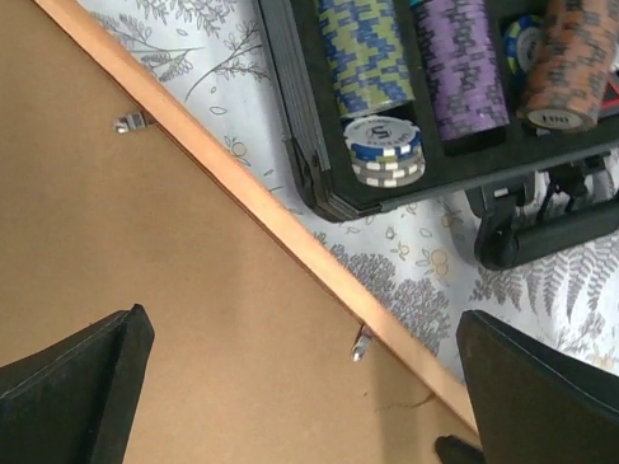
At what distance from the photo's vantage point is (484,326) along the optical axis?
0.417 ft

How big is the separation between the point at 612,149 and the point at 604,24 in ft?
0.257

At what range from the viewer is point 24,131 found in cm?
26.1

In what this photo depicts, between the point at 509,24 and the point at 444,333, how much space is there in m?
0.183

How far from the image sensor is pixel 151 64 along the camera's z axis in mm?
287

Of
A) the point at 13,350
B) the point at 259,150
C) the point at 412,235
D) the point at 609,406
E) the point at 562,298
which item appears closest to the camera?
the point at 609,406

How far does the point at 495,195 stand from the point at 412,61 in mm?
87

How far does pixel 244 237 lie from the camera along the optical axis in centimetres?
29.1

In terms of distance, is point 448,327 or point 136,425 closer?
point 136,425

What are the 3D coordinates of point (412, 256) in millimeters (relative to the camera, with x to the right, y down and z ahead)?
(63, 15, 334)

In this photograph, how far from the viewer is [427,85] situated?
0.281 meters

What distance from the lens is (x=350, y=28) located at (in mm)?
255

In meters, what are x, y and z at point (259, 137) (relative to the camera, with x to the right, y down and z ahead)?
(-0.027, -0.052, 0.305)

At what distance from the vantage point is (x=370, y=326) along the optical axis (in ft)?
0.994

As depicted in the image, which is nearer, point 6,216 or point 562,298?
point 6,216

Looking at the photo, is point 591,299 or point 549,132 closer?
point 549,132

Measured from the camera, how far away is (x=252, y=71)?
0.304 m

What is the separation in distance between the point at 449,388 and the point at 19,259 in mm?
241

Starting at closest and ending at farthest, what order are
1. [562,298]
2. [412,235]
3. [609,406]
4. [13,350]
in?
[609,406] → [13,350] → [412,235] → [562,298]

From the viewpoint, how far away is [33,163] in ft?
0.859

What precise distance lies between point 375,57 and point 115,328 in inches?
7.20

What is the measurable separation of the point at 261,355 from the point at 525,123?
0.639 feet

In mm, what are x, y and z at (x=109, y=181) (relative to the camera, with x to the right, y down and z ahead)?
(-98, -25, 270)
